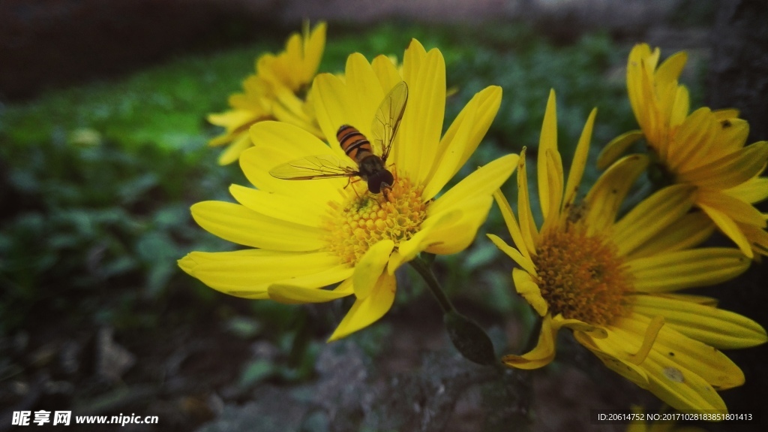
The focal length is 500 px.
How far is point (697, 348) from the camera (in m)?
0.05
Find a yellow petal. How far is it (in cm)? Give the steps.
Position in the image: (257, 269)
Edges: (182, 269), (349, 270)
Size in the image = √((349 − 182)² + (270 − 269)²) = 167 px
Actual size ≈ 1.7 cm
Depth = focal length × actual size / size in the image = 500 × 1.7 / 167 = 5.1 cm
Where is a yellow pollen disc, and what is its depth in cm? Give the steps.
Position in the image: (374, 219)
Edges: (326, 239), (421, 199)
Size in the image = √((421 − 326)² + (239 − 199)²) = 103 px
Actual size ≈ 1.2 cm
Depth = focal length × actual size / size in the image = 500 × 1.2 / 103 = 5.8 cm
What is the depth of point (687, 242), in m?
0.06
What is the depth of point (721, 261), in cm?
5.3
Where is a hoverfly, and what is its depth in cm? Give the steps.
Position in the image: (357, 149)
Edges: (282, 178), (405, 109)
Size in the image = √((405 − 282)² + (178 − 109)²) = 141 px
Actual size ≈ 1.6 cm
Depth = focal length × actual size / size in the image = 500 × 1.6 / 141 = 5.7 cm
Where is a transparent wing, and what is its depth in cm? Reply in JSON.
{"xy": [313, 168], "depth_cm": 5.7}
